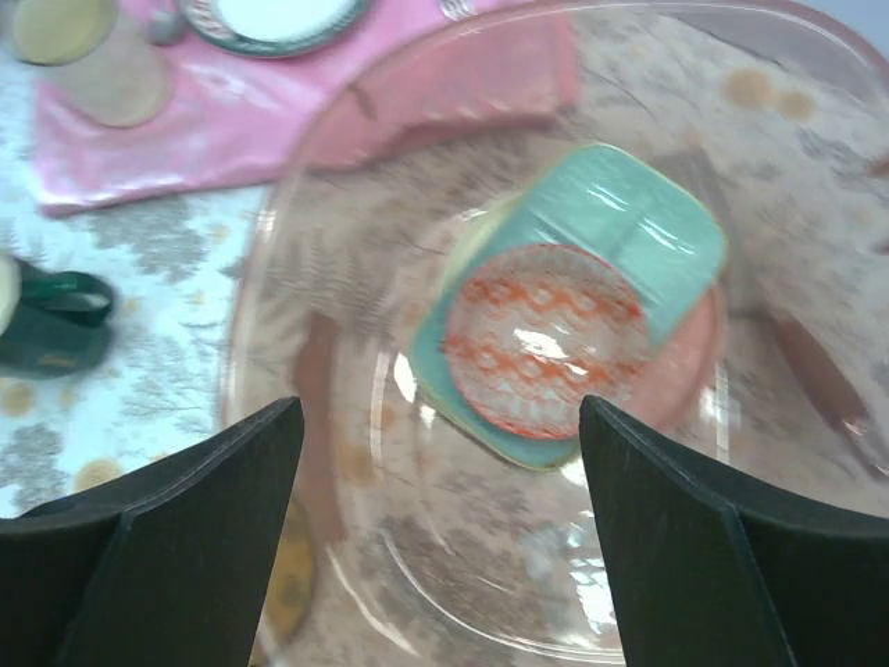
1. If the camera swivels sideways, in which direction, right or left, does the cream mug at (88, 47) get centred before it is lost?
left
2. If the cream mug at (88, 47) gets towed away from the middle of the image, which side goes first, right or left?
left
